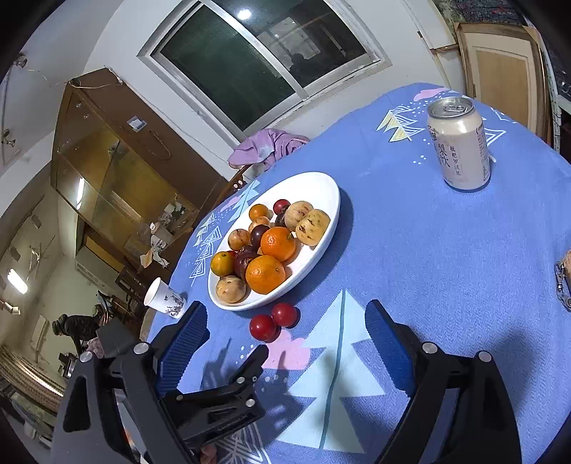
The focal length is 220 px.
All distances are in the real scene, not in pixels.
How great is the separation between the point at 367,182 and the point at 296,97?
123.8 cm

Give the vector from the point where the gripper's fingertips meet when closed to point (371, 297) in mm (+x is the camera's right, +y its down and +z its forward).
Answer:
(79, 15, 66)

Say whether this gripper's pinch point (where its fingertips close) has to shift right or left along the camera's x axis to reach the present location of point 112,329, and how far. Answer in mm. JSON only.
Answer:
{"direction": "left", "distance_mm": 132}

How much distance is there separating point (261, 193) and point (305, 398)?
45.2cm

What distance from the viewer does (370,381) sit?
14.4 cm

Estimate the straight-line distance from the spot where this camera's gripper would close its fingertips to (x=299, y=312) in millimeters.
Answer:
119

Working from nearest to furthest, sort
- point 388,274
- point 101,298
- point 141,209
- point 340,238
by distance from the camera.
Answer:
point 388,274 < point 340,238 < point 141,209 < point 101,298

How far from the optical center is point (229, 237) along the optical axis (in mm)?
372

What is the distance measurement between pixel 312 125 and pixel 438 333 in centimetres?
134.7

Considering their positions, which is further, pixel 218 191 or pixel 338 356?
pixel 218 191

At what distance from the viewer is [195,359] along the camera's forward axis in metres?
0.30

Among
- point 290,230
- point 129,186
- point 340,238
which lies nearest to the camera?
point 340,238

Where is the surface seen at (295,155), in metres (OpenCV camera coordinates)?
(0.022, -0.227, 0.533)

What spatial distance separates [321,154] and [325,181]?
0.17 metres

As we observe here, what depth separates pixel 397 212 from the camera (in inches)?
9.17

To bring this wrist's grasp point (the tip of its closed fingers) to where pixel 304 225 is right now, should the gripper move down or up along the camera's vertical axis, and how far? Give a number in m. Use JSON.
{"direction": "up", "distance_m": 0.057}

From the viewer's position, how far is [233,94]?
4.025 feet

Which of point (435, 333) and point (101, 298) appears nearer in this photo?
point (435, 333)

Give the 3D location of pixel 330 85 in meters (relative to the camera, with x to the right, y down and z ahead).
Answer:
(0.268, -0.985, 1.090)

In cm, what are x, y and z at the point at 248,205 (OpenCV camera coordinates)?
(-9.7, -9.6, 53.7)

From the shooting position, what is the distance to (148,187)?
1196mm

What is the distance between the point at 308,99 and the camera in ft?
3.80

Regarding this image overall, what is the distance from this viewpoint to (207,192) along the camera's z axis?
4.485 ft

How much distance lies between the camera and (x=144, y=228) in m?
1.55

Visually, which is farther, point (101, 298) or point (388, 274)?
point (101, 298)

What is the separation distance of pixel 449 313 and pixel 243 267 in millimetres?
238

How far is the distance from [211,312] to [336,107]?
1.27m
